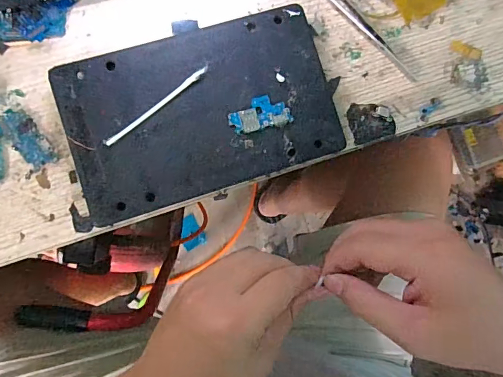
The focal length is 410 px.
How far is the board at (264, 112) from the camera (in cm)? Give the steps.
Opposite edges: (228, 123), (290, 109)
Real size ≈ 4.4 cm
Size in pixels = √((290 − 228)² + (123 − 109)²) = 64 px
Depth = focal length × real size / size in pixels = 410 × 4.4 / 64 = 28.2 cm
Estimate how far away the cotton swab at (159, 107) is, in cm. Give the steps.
Opposite edges: (105, 145), (208, 67)
Real size ≈ 8.5 cm
Size in pixels = √((208 − 105)² + (145 − 67)²) = 129 px
Depth = focal length × real size / size in pixels = 410 × 8.5 / 129 = 27.0 cm
